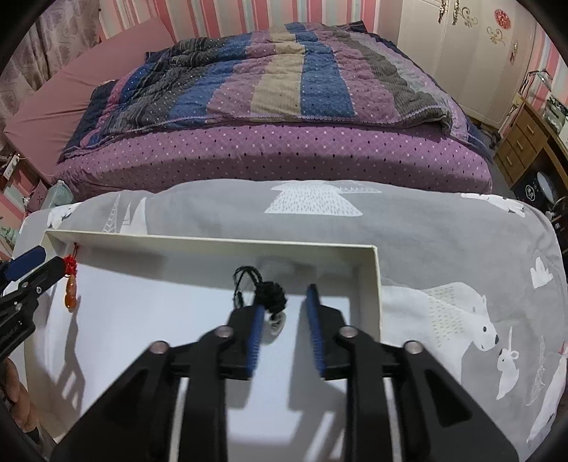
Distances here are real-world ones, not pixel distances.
Pixel (298, 51) and pixel (407, 261) sit about 122 centimetres from each other.
As the crow flies, pixel (304, 85) to pixel (265, 355) is 80 centimetres.
Of pixel (241, 295) and pixel (298, 51), the one nearer the lens is pixel (241, 295).
Going straight from pixel (281, 414) to pixel (190, 162) covers 72 centimetres.
Ranking pixel (190, 162) and pixel (265, 355) by depth, the farther comes out as pixel (190, 162).
Pixel (304, 85) is at a depth of 64 centimetres.
